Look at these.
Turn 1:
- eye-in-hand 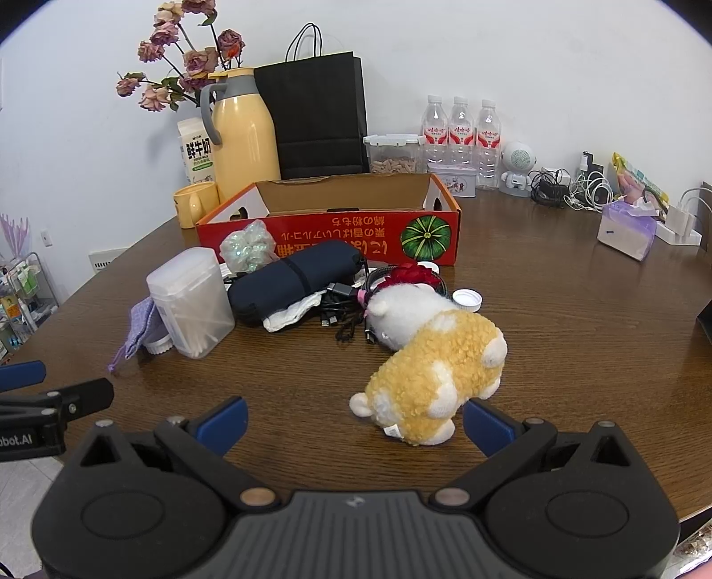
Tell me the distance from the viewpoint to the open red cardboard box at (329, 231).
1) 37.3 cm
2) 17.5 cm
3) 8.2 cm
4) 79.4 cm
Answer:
1)
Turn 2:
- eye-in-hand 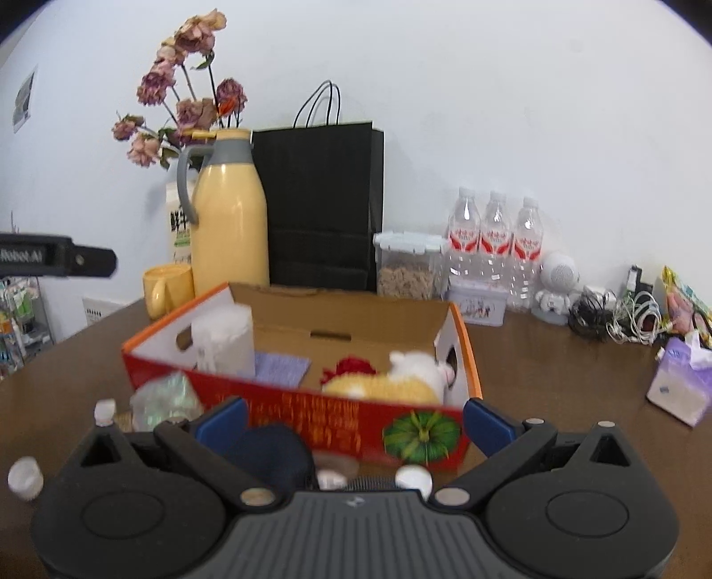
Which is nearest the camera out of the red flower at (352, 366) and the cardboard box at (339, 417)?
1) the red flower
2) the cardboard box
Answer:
2)
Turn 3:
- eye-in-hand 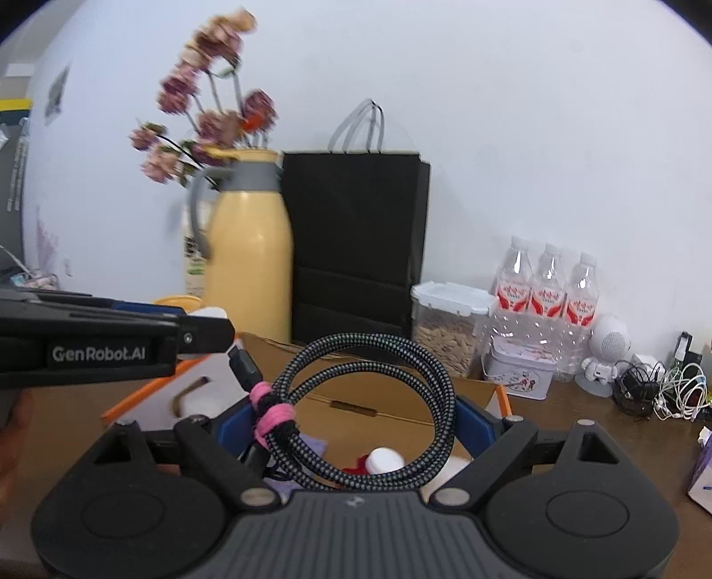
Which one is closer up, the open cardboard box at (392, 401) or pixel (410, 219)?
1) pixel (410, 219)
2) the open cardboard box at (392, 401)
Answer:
2)
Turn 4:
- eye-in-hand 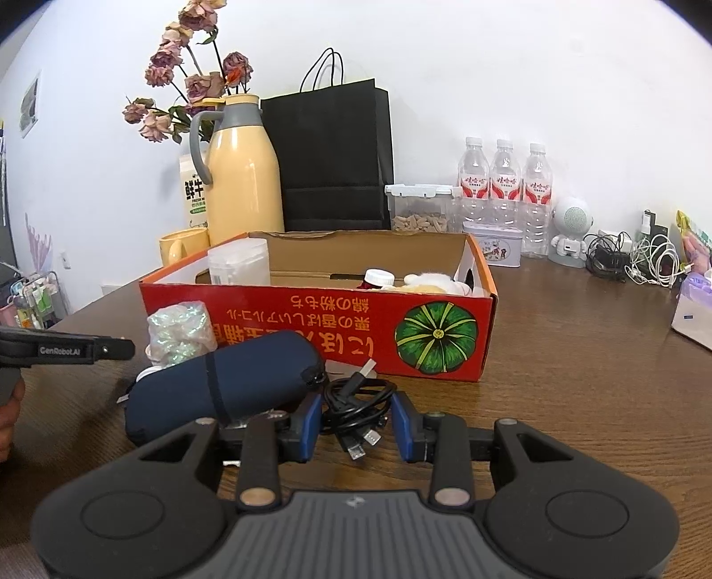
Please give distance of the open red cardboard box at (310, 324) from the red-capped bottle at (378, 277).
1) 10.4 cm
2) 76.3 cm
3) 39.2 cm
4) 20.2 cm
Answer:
1)
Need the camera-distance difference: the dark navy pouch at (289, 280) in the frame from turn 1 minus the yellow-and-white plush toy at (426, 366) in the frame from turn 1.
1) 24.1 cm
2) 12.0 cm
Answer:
2)
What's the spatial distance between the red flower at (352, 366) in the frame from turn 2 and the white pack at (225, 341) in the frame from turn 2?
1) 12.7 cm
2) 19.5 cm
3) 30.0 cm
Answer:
1)
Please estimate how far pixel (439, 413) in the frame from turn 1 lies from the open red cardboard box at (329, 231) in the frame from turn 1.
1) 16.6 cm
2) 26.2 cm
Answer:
2)
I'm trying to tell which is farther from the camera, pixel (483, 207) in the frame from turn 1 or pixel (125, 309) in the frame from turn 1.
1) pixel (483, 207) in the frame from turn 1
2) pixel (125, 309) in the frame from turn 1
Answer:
1)
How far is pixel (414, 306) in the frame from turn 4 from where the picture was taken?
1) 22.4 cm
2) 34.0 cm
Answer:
1)
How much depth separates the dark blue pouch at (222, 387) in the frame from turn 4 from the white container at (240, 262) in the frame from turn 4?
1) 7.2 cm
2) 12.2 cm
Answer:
2)
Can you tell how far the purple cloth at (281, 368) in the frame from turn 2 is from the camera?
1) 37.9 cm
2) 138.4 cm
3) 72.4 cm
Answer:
1)
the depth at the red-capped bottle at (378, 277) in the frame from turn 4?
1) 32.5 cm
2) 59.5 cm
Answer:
1)
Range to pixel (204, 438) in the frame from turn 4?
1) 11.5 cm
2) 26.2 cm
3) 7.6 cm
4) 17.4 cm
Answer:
3)
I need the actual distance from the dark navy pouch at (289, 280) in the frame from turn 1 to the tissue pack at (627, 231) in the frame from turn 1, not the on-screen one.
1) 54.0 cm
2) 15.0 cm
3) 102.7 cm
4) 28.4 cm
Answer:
1)
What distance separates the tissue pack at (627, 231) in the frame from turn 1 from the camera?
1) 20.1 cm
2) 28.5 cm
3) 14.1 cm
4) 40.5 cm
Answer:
4)
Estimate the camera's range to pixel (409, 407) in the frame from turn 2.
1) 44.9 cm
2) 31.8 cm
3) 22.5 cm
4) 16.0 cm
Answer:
3)
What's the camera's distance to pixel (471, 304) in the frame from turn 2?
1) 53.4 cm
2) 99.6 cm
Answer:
1)
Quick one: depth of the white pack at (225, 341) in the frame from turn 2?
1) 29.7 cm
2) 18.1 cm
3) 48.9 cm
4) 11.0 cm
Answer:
1)
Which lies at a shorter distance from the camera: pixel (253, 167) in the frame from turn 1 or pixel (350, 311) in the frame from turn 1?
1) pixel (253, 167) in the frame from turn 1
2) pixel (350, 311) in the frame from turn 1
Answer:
2)
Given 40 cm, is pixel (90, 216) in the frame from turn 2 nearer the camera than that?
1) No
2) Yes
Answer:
1)
